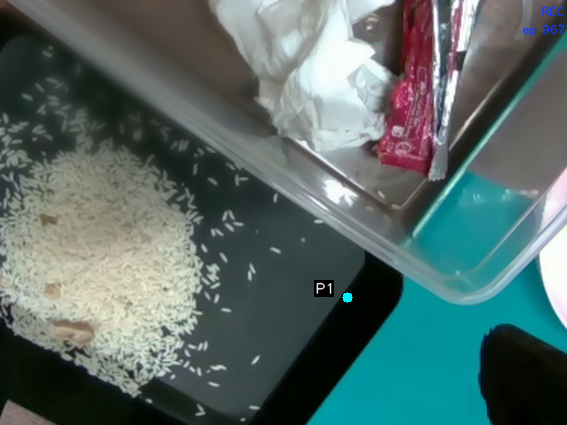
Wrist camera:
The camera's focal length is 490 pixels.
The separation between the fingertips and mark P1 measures 8.9 inches.
